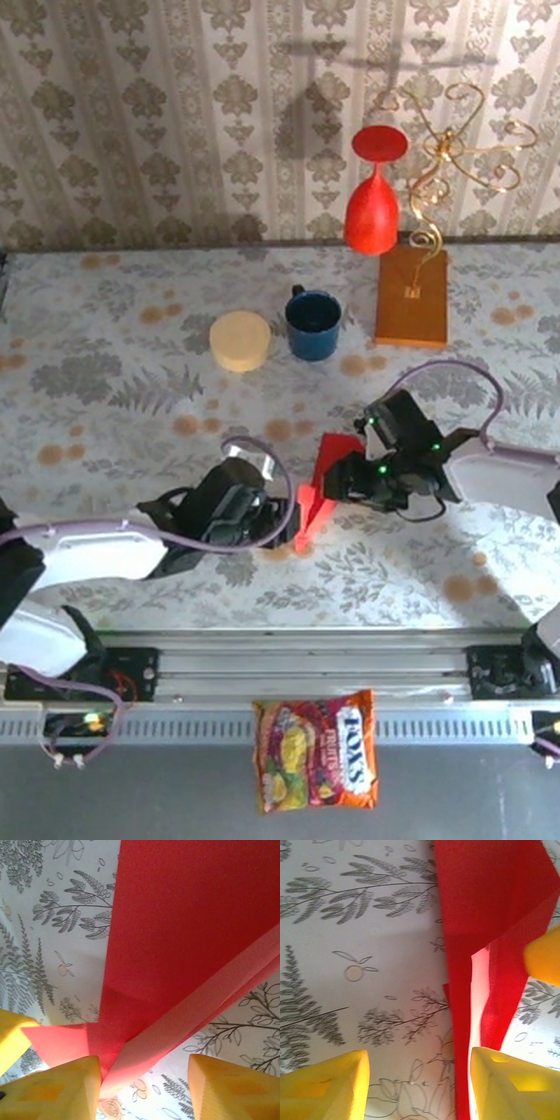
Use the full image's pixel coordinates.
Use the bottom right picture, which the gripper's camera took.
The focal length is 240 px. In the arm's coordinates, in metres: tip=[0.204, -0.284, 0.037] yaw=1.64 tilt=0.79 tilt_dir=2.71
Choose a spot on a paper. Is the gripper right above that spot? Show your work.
Paper: at (487, 900)
Spot straight below the gripper: (398, 1054)
Gap right in the image ≈ 0.057 m
Gap up in the image ≈ 0.091 m
Image right, in the arm's axes = (cos(yaw), sin(yaw)) = (cos(1.64), sin(1.64)) = (-0.069, 0.998)
Image up, in the arm's axes = (-sin(yaw), cos(yaw)) = (-0.998, -0.069)
Move = gap right × image right + gap up × image up = 0.057 × (-0.069, 0.998) + 0.091 × (-0.998, -0.069) = (-0.095, 0.051) m
Target = tip + move = (0.204, -0.284) + (-0.095, 0.051) = (0.109, -0.233) m
Distance to move = √((-0.095)² + 0.051²) = 0.108 m
Lined up (within 0.02 m)? 0.108 ≥ 0.02, so no
